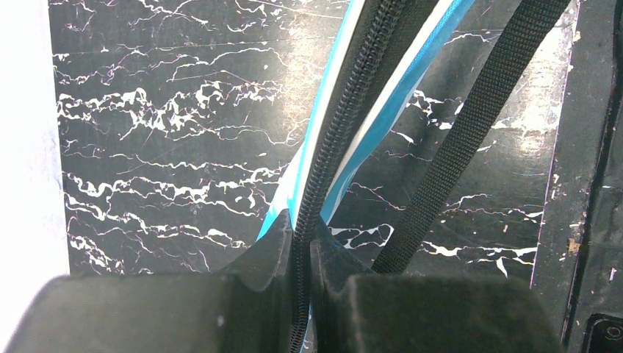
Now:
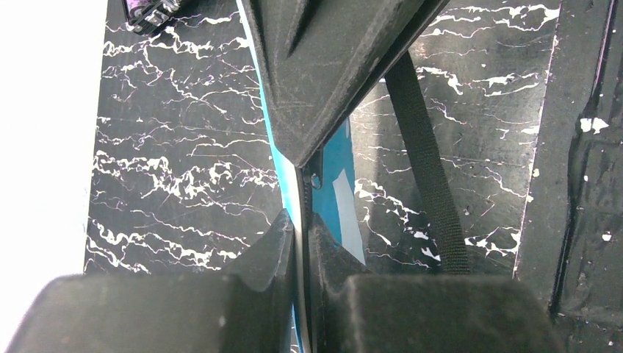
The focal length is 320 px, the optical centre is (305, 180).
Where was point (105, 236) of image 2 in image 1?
[85, 189]
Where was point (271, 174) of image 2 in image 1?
[269, 86]
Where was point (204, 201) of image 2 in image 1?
[194, 130]
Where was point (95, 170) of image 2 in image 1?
[61, 118]
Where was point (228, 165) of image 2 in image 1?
[216, 84]
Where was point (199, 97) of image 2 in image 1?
[173, 10]
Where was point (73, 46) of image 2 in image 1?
out of view
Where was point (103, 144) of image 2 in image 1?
[66, 86]
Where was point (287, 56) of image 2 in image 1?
out of view
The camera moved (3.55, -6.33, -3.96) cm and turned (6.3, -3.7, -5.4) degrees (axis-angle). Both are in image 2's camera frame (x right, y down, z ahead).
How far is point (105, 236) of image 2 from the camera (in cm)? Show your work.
Match in image 1: (85, 189)
Lens distortion: small
Without the rotation = (85, 189) rotated by (-6.3, 3.7, 5.4) degrees = (112, 204)
Disparity in y = 204 − 236 = -32 px
Pixels from centre = 204 − 180 = 24 px
Depth = (focal length × move down − pixels from centre × move ahead) / disparity = (320 × (-6.33) − 24 × (-3.96)) / (-32) = (-2025.6 − (-95.04)) / (-32) = -1930.56 / (-32) = 60.3 cm
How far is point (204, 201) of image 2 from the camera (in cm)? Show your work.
Match in image 1: (194, 130)
Lens distortion: small
Without the rotation = (194, 130) rotated by (-6.3, 3.7, 5.4) degrees = (221, 157)
Disparity in y = 157 − 201 = -44 px
Pixels from centre = 157 − 180 = -23 px
Depth = (focal length × move down − pixels from centre × move ahead) / disparity = (320 × (-6.33) − (-23) × (-3.96)) / (-44) = (-2025.6 − 91.08) / (-44) = -2116.68 / (-44) = 48.1 cm
